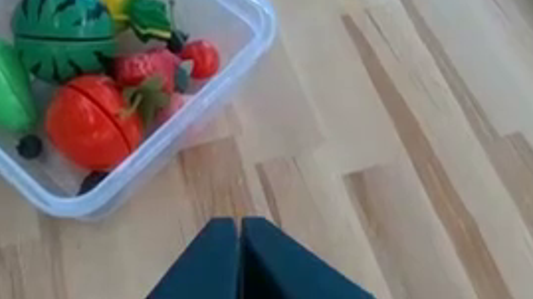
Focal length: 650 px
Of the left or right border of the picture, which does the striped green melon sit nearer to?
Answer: Left
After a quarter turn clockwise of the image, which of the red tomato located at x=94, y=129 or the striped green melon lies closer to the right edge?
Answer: The striped green melon
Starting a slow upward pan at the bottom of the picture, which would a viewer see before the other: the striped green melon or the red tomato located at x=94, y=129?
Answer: The red tomato
